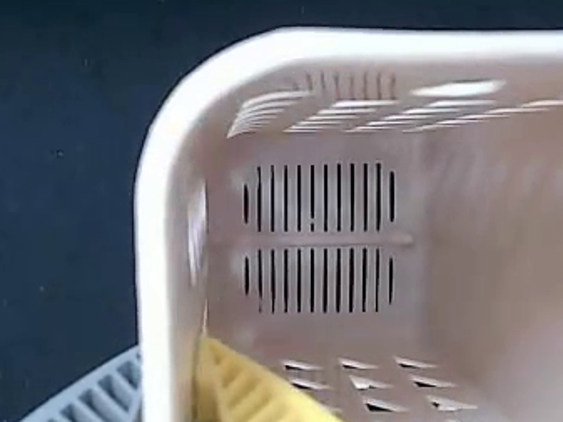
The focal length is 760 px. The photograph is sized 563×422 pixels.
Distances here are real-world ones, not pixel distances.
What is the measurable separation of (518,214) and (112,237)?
13.2 cm

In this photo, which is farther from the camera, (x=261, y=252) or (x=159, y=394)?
(x=261, y=252)

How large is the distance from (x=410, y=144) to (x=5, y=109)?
0.448 feet

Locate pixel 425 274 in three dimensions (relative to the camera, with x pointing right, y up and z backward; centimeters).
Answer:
(4.6, -2.1, -25.1)

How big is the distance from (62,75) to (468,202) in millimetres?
140

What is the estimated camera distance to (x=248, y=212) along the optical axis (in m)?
0.24

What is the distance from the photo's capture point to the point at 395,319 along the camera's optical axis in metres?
0.25

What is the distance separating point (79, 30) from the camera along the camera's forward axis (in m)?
0.26

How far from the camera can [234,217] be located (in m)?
0.24

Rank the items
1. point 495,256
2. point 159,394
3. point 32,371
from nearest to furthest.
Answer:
1. point 159,394
2. point 495,256
3. point 32,371

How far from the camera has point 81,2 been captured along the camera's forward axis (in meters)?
0.26

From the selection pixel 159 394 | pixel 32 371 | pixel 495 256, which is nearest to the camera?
pixel 159 394

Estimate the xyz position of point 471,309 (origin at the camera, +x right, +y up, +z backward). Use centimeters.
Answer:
(5.5, -2.9, -22.5)

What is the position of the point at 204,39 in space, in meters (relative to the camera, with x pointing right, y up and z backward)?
(-0.027, 0.059, -0.262)

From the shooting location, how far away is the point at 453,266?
236mm

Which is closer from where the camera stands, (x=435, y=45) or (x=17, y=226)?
(x=435, y=45)

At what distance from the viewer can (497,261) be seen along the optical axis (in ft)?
0.70

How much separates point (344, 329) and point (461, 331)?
0.04 meters

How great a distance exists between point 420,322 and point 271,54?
0.573ft

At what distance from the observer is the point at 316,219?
24.8 centimetres

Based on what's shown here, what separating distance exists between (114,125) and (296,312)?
0.293 feet

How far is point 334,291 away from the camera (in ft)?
0.82

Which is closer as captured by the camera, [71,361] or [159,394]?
[159,394]
